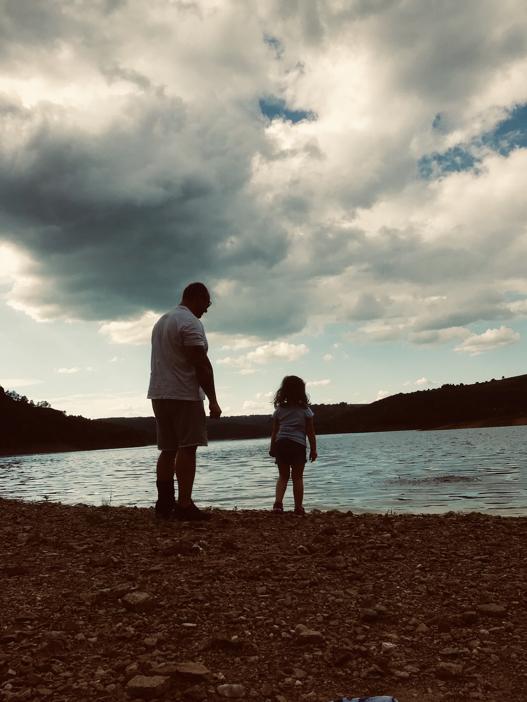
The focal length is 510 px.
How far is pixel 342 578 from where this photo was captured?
4156 mm

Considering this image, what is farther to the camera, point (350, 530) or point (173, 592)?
point (350, 530)

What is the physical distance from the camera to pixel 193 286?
6.52m

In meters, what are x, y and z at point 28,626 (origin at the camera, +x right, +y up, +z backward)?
(-1.47, -1.72, -3.19)

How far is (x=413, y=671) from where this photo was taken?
8.84 feet

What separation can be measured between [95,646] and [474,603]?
8.25 ft

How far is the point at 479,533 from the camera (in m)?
5.56

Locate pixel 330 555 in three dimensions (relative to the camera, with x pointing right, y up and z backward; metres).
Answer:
(0.62, -1.92, -4.78)

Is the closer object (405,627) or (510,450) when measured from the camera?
(405,627)

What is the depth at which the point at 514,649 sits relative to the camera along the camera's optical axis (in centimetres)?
289

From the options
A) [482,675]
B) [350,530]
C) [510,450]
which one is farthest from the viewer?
[510,450]

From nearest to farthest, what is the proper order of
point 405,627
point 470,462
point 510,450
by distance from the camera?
1. point 405,627
2. point 470,462
3. point 510,450

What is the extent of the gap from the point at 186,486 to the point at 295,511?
2.19m

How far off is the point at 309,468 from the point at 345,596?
18998 millimetres

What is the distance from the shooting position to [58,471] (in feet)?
89.2

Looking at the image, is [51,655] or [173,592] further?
[173,592]

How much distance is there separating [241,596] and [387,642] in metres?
1.13

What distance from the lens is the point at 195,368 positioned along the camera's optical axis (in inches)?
237

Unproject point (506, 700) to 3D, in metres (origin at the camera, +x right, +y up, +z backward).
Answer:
(1.14, -1.65, -2.40)

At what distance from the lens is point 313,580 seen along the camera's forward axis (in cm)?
404

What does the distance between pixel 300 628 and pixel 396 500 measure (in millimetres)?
7656

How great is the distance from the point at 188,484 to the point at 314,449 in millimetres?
2288

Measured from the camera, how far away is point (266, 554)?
186 inches
